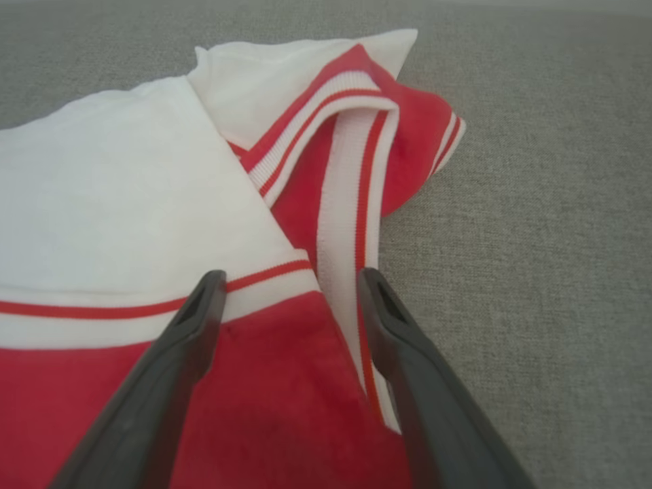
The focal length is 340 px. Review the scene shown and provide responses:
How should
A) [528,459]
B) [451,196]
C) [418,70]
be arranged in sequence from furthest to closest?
[418,70], [451,196], [528,459]

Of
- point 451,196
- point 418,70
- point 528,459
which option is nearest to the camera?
point 528,459

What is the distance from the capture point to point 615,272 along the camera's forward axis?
16.8 cm

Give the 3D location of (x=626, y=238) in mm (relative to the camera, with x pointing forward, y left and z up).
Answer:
(180, -157, 3)

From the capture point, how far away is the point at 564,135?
20.2 cm

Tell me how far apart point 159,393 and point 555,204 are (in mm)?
194

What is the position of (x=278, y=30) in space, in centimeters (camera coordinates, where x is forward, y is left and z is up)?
(19.9, 2.9, 13.1)

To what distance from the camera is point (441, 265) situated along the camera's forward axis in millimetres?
145

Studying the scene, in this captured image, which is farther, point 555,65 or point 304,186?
point 555,65

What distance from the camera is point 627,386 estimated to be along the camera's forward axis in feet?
0.48

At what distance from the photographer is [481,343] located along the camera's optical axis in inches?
5.34

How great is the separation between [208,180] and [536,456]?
0.573 ft

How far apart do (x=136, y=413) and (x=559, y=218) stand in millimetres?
195

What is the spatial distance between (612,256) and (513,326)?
3.03 inches

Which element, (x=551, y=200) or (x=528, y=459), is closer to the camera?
(x=528, y=459)

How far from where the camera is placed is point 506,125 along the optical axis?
19.3 centimetres

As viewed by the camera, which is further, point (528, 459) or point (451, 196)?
point (451, 196)

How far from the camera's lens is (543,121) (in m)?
0.20

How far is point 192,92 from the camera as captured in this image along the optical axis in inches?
6.71

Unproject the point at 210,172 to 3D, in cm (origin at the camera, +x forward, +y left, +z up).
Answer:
(15.7, 5.6, 3.4)

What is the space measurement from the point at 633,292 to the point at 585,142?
0.09 meters

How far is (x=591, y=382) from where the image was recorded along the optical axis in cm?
14.2
